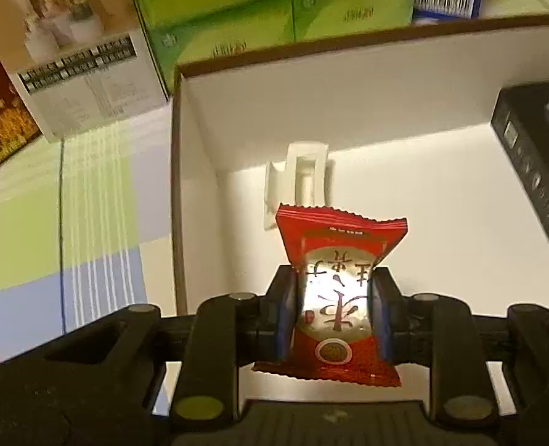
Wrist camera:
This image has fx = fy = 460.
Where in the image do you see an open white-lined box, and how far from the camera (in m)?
column 405, row 94, 0.33m
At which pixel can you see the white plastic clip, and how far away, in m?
column 300, row 177, 0.34m
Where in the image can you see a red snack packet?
column 337, row 297
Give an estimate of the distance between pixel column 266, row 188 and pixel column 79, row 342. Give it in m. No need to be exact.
0.25m.
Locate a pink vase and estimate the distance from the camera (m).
This image doesn't seem to have a pink vase in it.
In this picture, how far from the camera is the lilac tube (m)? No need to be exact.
I don't see a lilac tube.
